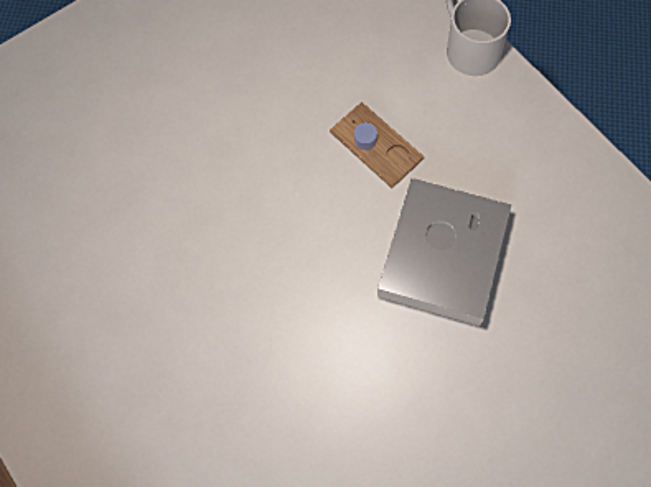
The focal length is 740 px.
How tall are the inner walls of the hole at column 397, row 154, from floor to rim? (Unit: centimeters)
0.7 cm
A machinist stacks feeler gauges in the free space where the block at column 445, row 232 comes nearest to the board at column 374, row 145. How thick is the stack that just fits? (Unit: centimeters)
1.7 cm
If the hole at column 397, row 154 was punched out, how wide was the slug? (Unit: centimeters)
2.9 cm
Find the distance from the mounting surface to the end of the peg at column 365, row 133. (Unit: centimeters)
1.9 cm
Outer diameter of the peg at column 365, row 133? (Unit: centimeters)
2.9 cm
